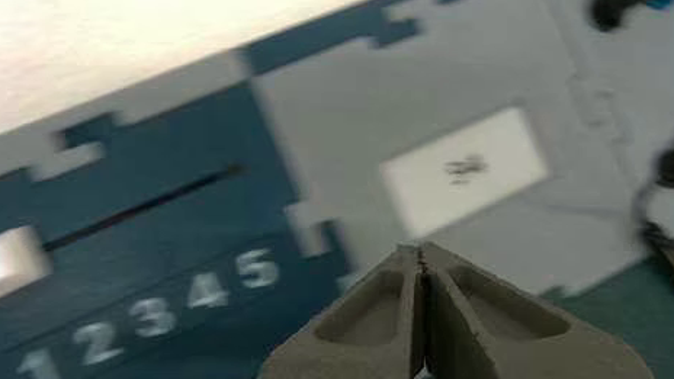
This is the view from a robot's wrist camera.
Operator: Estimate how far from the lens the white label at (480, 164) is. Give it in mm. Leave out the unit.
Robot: 195
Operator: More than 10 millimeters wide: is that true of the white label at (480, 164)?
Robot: Yes.
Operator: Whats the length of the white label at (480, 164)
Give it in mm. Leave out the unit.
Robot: 50
